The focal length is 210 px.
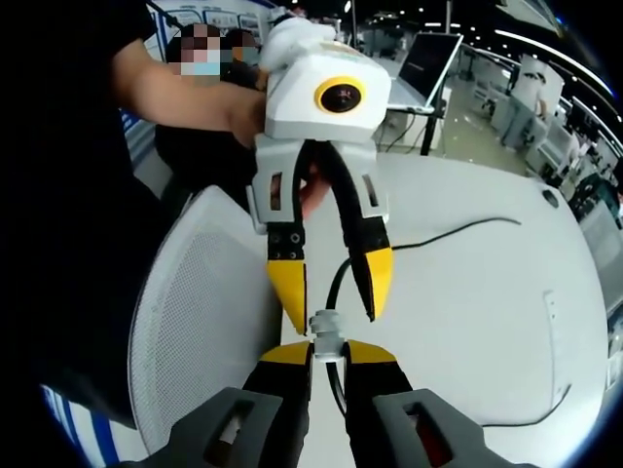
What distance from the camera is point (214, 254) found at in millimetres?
271

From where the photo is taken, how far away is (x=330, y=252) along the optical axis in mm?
356

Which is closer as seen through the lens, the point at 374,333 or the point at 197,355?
the point at 197,355

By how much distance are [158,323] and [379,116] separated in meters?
0.297

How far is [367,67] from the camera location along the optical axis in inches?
2.92

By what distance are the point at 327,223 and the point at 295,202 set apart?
0.266 meters

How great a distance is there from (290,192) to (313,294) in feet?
0.730

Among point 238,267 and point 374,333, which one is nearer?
point 374,333

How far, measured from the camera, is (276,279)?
117 millimetres

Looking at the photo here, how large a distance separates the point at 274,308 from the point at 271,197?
0.827 ft

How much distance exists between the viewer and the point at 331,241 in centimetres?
36.8

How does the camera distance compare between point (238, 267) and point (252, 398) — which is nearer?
point (252, 398)

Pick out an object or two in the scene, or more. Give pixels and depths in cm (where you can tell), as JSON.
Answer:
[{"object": "gland", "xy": [326, 331], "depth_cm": 11.2}, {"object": "cable", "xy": [337, 278]}]

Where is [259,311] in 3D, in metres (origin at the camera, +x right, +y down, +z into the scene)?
(-0.101, 0.113, 0.311)

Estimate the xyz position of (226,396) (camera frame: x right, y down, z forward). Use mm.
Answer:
(-32, 51, 49)

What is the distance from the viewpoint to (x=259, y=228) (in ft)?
0.404

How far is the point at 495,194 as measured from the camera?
41.9 cm

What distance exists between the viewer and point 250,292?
0.314 m
